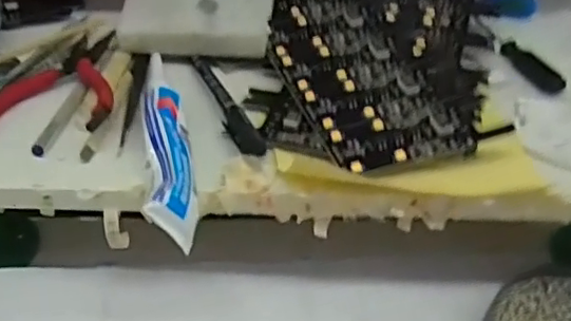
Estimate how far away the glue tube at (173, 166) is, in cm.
36.7
